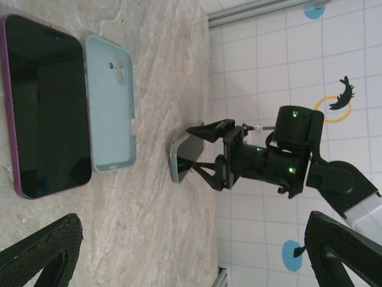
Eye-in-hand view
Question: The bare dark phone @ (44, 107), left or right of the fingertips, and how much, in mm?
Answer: Close to 127 millimetres to the left.

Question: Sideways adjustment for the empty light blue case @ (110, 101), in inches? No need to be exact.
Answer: Looks like 4 inches to the left.

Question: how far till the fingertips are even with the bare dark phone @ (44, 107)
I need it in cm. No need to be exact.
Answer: Still 12 centimetres.

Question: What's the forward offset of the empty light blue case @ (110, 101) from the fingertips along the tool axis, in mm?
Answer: Roughly 205 millimetres.

